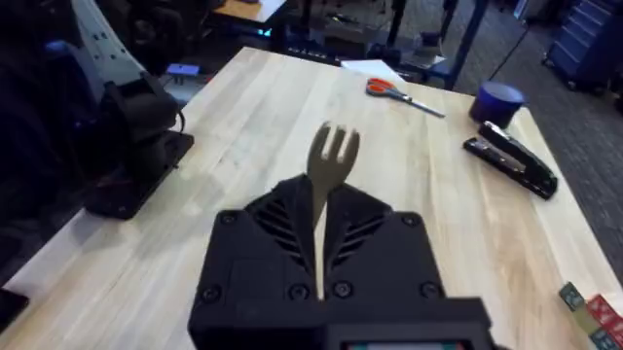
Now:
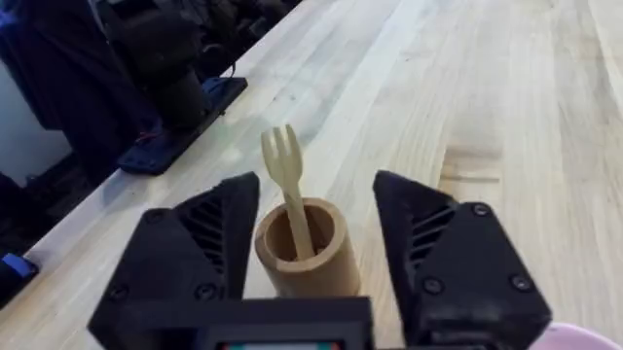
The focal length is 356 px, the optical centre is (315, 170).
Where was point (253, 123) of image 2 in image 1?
[207, 181]
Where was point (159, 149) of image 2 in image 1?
[126, 195]
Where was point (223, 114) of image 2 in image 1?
[177, 167]
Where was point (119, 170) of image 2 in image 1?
[83, 211]
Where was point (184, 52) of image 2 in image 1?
[167, 127]
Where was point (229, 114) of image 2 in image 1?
[182, 168]
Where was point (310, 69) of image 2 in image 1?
[247, 137]
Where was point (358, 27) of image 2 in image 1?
[282, 104]
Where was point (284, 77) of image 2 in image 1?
[226, 140]
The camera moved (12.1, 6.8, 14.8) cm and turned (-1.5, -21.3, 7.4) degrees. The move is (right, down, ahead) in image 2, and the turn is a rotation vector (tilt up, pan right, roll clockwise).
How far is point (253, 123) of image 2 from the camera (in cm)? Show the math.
Same point in image 1: (207, 181)
Lens distortion: small
With the camera's turn undone = (207, 181) rotated by (1.5, 21.3, -7.4) degrees = (344, 176)
Disparity in x = 344 - 253 = 91 px
Pixels from centre = 344 - 315 = 29 px
Depth = (focal length × move right - pixels from centre × move ahead) / disparity = (356 × 12.1 - 29 × 14.8) / 91 = (4307.6 - 429.2) / 91 = 3878.4 / 91 = 42.6 cm
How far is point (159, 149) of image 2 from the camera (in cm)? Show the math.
Same point in image 1: (126, 195)
Lens distortion: small
With the camera's turn undone = (126, 195) rotated by (1.5, 21.3, -7.4) degrees = (277, 197)
Disparity in x = 277 - 159 = 118 px
Pixels from centre = 277 - 315 = -38 px
Depth = (focal length × move right - pixels from centre × move ahead) / disparity = (356 × 12.1 - (-38) × 14.8) / 118 = (4307.6 - (-562.4)) / 118 = 4870 / 118 = 41.3 cm
